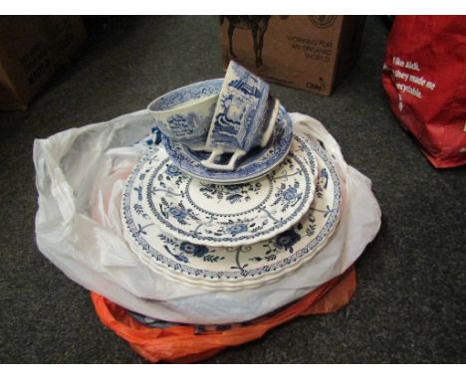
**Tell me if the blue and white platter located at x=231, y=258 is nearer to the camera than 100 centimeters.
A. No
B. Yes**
B.

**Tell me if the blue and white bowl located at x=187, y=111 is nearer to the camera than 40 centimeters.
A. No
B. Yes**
A.

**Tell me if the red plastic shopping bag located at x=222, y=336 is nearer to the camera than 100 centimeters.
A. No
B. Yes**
B.

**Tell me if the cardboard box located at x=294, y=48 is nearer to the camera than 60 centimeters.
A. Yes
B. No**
B.

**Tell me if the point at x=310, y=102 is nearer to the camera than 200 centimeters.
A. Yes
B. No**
A.

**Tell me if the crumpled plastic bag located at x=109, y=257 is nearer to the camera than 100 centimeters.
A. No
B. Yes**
B.

